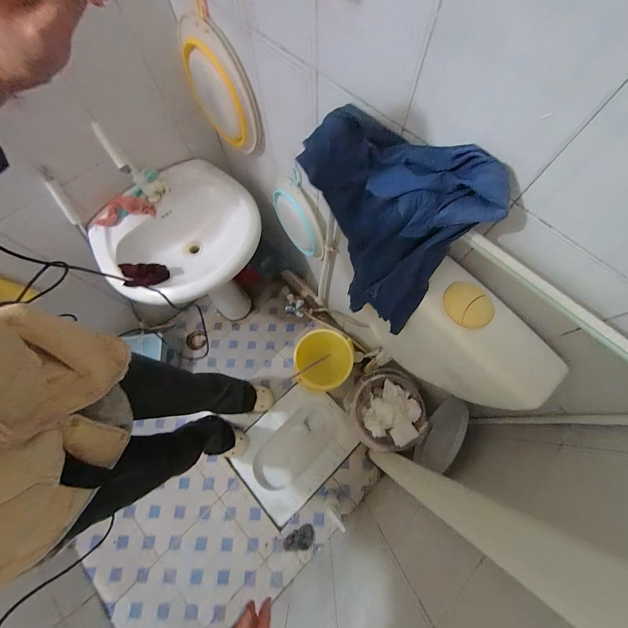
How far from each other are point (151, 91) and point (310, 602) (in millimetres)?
1737

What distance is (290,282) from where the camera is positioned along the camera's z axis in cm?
132.8

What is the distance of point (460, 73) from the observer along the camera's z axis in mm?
352

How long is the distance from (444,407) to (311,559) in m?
0.854

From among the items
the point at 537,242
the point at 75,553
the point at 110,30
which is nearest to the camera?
the point at 537,242

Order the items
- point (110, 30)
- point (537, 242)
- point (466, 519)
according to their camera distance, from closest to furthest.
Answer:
point (537, 242), point (466, 519), point (110, 30)

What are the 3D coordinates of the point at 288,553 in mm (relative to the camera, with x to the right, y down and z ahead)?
(-98, 905, 1020)

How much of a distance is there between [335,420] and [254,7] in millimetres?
1306

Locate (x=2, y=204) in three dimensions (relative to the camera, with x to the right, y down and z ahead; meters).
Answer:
(-0.824, -0.290, 0.714)

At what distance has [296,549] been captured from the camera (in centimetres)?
101.4

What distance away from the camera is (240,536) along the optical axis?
106.1 cm

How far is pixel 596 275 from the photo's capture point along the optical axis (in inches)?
13.64

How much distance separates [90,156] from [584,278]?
109.8 cm

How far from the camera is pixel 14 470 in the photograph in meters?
0.204

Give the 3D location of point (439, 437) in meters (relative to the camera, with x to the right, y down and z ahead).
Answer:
(0.407, 0.402, 0.879)

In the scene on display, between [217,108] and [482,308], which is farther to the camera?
[217,108]

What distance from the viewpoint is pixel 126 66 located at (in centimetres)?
74.6

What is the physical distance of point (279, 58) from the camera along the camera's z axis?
0.520m

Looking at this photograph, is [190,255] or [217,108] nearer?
[217,108]

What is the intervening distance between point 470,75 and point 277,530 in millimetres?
1392

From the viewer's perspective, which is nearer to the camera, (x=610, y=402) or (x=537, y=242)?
(x=537, y=242)

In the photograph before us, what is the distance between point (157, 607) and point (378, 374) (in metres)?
1.162

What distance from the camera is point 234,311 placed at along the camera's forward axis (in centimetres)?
150.5
